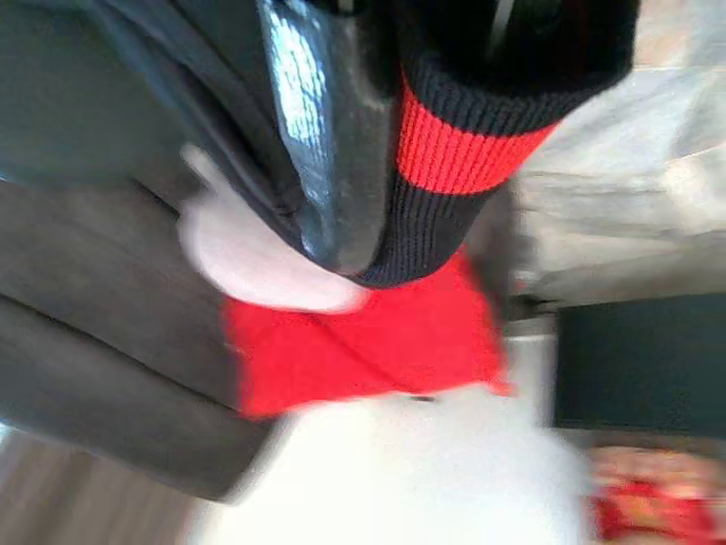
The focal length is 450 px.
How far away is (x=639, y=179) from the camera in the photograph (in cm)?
105.7

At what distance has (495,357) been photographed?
80.4cm

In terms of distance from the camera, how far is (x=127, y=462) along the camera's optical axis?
0.894 metres

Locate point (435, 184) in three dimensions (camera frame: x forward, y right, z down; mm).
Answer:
(66, 10, -14)

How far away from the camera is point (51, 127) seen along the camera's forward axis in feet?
1.021

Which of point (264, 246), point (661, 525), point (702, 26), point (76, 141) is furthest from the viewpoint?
point (661, 525)

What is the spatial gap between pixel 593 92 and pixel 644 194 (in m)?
1.210

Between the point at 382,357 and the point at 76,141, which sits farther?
the point at 382,357

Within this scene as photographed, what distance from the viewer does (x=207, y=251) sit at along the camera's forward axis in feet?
2.143

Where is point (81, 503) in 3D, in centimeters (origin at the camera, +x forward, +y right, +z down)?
(102.2, -64.8, 51.5)

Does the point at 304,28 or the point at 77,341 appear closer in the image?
the point at 304,28

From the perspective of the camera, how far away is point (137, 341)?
88.9 cm

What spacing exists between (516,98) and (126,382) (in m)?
0.970

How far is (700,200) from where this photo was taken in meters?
1.054

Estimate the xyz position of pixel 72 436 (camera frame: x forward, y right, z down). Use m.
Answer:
(0.849, -0.554, 0.300)

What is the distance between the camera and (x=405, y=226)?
0.238ft

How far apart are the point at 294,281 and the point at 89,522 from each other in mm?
869

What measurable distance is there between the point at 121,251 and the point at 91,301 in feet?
0.362

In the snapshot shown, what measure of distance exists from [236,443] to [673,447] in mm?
941

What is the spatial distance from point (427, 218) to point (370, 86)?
23 mm

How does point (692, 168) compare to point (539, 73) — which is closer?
point (539, 73)

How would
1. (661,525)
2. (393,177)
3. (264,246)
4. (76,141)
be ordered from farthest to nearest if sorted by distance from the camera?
(661,525), (264,246), (76,141), (393,177)

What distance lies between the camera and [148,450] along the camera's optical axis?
2.974ft
